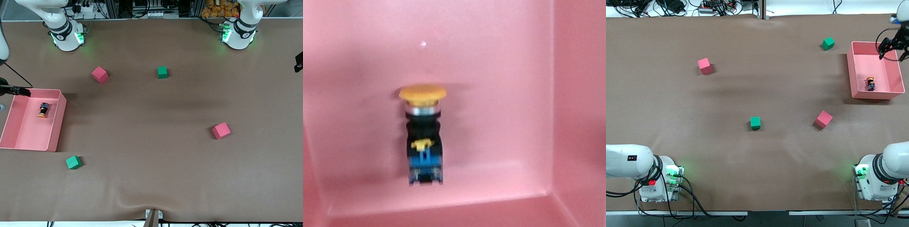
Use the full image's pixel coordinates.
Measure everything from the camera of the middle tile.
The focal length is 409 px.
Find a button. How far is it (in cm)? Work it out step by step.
Location: (420, 135)
Endpoints: (422, 86), (422, 184)
Span in pixels = 184 - 86 = 98 px
Physical span ≈ 8.2 cm
Depth = focal length × physical span / span in pixels = 409 × 8.2 / 98 = 34.2 cm
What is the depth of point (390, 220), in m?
0.379
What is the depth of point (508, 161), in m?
0.377
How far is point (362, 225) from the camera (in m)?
0.375
